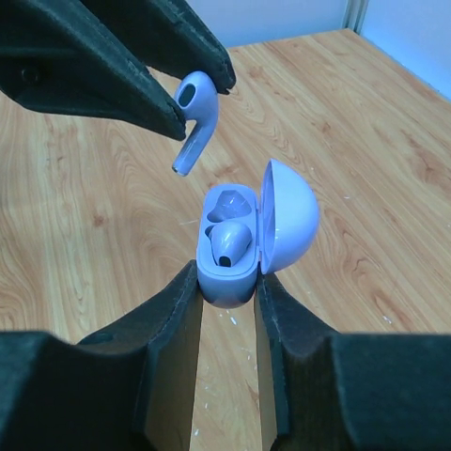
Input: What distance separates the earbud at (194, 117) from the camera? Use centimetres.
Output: 10.9 centimetres
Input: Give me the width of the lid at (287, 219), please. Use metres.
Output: 0.020 metres
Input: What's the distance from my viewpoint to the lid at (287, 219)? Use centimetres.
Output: 11.1 centimetres
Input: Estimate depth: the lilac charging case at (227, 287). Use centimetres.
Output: 11.5 centimetres
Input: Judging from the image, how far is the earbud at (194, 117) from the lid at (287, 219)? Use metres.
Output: 0.041 metres
